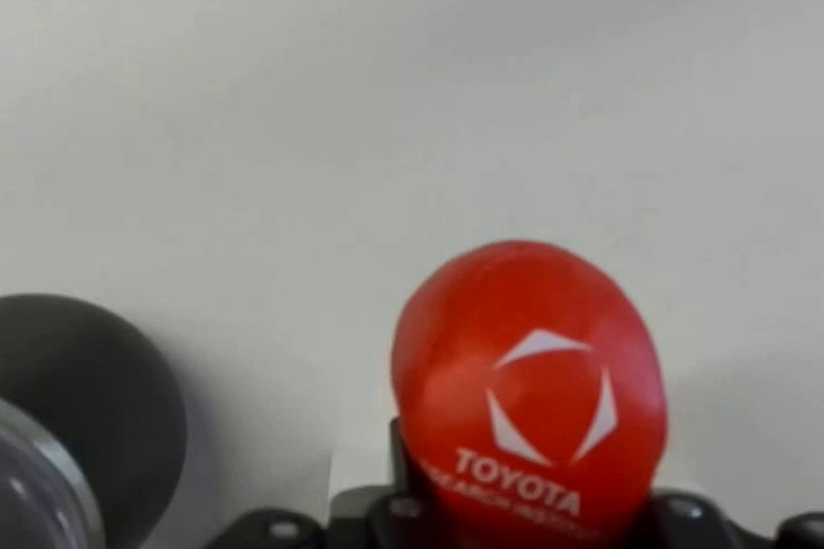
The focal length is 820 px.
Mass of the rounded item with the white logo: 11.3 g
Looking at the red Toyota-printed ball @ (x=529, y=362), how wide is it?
1.7 inches.
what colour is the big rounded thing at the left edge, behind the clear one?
It's dark grey, close to black.
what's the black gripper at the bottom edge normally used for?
It's used for grasping and holding objects.
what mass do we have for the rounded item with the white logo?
11.3 g
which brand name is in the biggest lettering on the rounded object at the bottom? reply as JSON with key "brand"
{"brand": "TOYOTA"}
